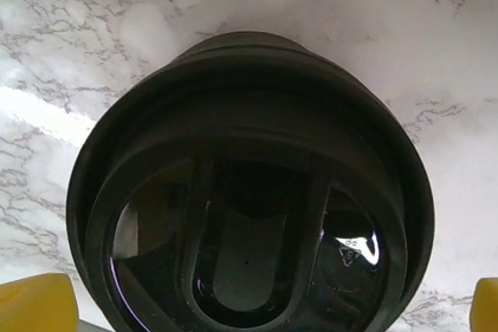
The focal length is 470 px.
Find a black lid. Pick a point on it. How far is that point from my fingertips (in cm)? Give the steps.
Where the fingertips would meet: at (274, 299), depth ≈ 9.3 cm
Black lid: at (250, 204), depth ≈ 9.5 cm
Ahead = object depth - fingertip depth = 9.5 - 9.3 = 0.2 cm
Right of the fingertips ≈ -0.5 cm
Down from the fingertips ≈ -1.9 cm
Distance = sqrt(ahead^2 + right^2 + down^2) = sqrt(0.2^2 + (-0.5)^2 + (-1.9)^2) = 2.0 cm
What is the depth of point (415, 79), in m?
0.21
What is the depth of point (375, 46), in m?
0.20
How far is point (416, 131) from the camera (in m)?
0.21
